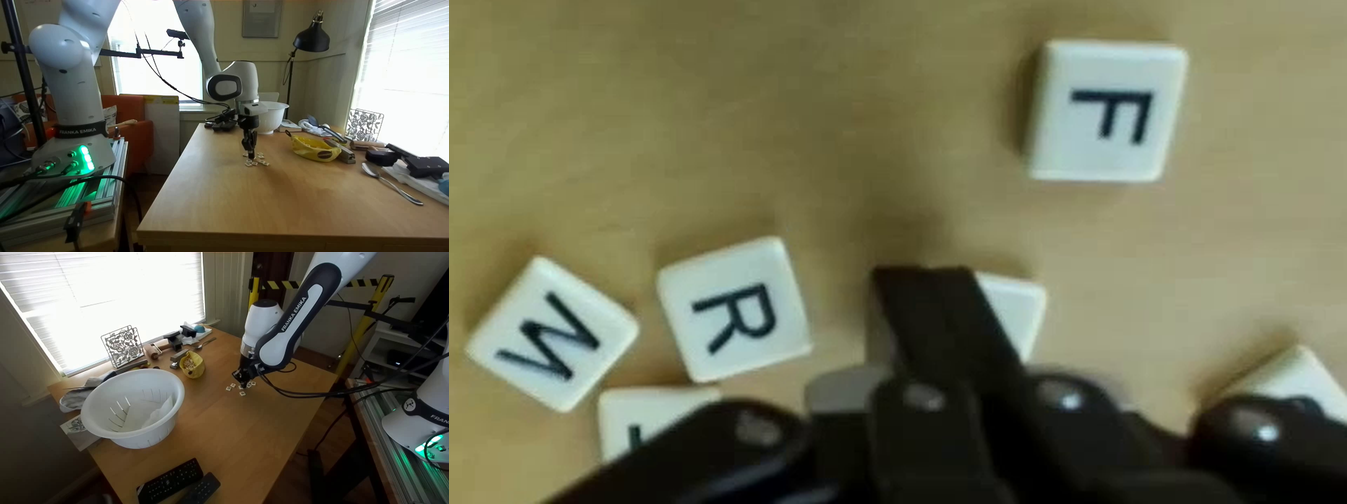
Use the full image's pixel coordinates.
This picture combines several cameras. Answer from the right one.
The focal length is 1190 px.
Between the M-or-W tile at 552,332 and the spot at 1005,118, what's the distance in centimetres? Digits only. -> 6.9
Compute the norm of the vector from the spot at 907,152 to the spot at 1211,283. I need it in centimetres. Digits only. -> 5.2
If I'm looking through this camera, how far away is the M-or-W tile at 552,332 in centimetres? Digits only. -> 16.2
Looking at this photo, what's the depth of the spot at 1222,176 in centimetres? Digits only. -> 17.5
Next, the distance between the spot at 1222,176 and the spot at 964,253. I need it in centimetres. Digits only. -> 3.7
